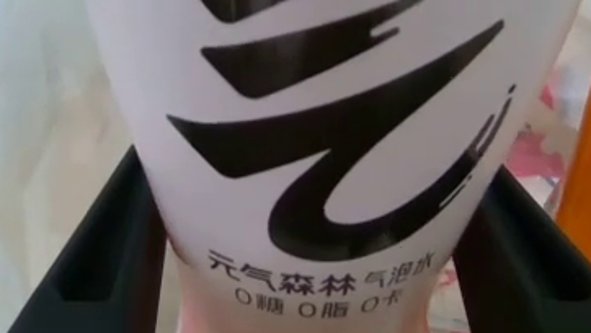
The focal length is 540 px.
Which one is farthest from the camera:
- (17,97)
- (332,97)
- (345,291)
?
(17,97)

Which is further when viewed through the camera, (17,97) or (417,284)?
(17,97)

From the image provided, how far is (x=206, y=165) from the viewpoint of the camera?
0.238 ft

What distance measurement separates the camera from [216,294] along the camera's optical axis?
0.091 metres

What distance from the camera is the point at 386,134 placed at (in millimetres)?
67

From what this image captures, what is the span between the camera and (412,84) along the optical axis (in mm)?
63

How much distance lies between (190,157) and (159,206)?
0.020 metres

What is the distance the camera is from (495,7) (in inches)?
2.33

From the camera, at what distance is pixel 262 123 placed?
6.6cm

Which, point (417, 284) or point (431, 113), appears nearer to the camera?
point (431, 113)

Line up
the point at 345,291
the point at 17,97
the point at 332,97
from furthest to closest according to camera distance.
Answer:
1. the point at 17,97
2. the point at 345,291
3. the point at 332,97

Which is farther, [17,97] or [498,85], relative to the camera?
[17,97]

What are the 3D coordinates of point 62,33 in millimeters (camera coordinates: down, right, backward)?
(-44, -77, -172)

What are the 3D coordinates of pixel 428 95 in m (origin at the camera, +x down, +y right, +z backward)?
(-0.008, 0.016, -0.064)

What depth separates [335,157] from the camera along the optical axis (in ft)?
0.224

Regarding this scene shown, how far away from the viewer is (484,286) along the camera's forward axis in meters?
0.096

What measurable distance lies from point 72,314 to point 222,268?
0.023m

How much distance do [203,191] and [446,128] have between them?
1.35 inches

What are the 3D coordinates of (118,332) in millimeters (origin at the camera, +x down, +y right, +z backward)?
(23, -25, -74)

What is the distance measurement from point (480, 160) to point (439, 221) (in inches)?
0.45

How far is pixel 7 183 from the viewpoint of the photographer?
0.507ft

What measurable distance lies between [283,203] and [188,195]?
0.050 feet

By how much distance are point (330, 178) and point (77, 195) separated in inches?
5.87
